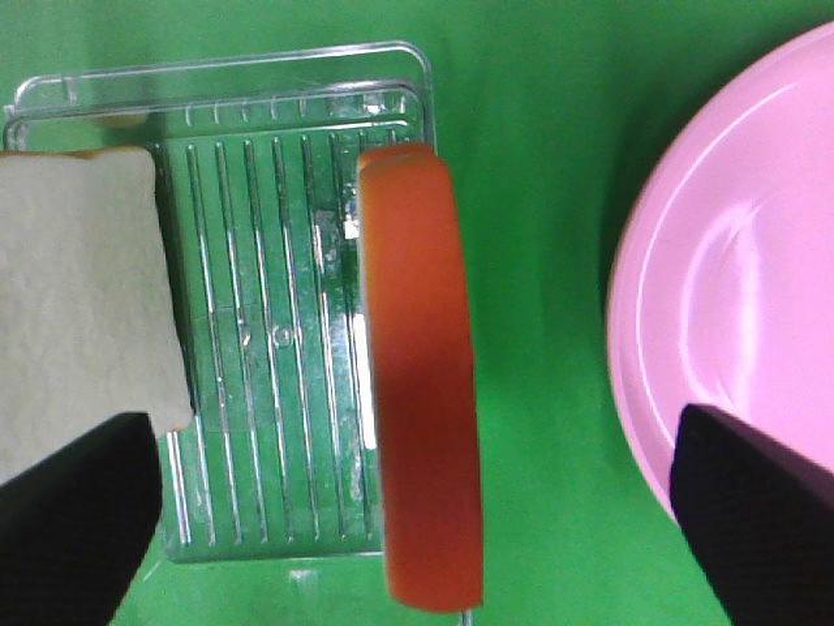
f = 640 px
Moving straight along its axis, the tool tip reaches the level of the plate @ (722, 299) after 10.6 centimetres.
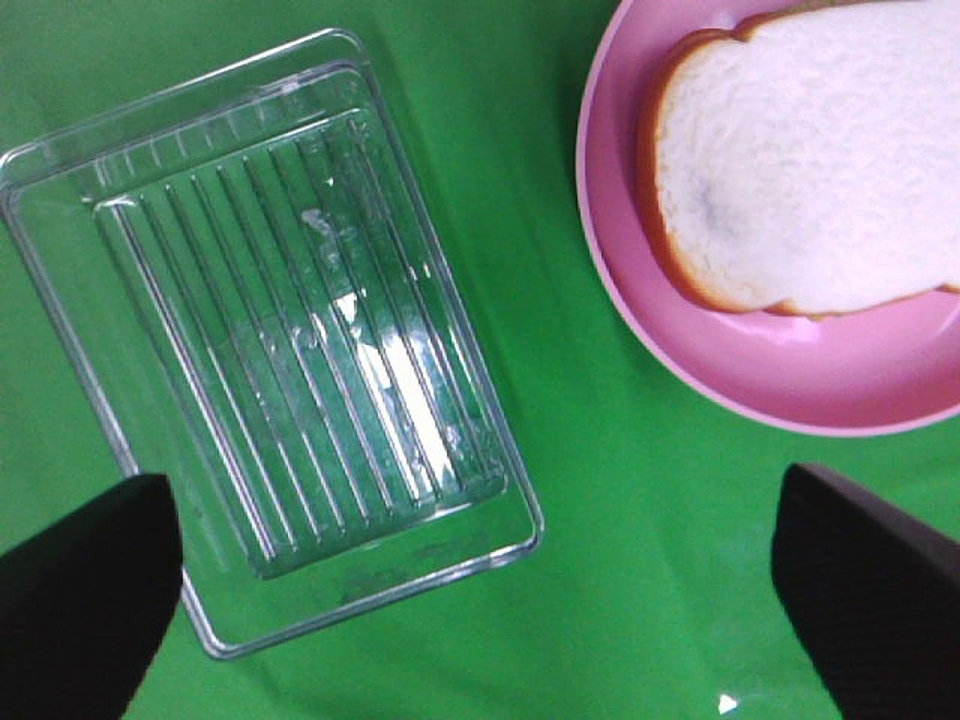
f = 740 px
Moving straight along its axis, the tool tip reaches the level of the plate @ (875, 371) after 17.4 centimetres.
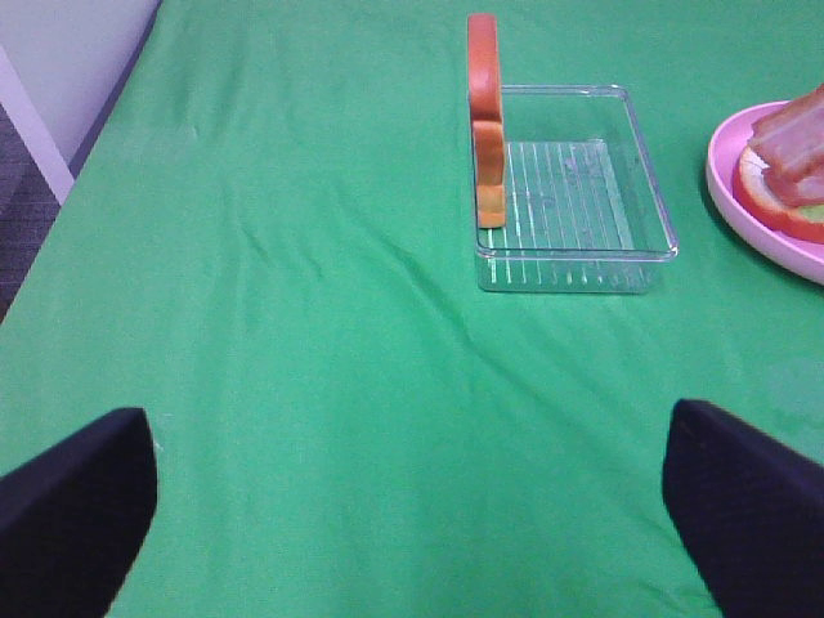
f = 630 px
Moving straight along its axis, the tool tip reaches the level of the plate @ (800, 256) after 31.4 centimetres.
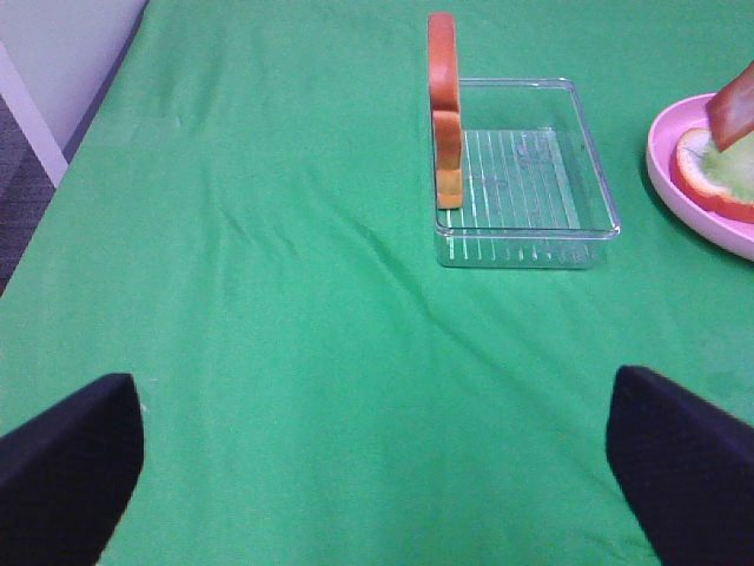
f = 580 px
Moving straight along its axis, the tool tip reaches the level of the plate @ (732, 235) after 31.4 centimetres.
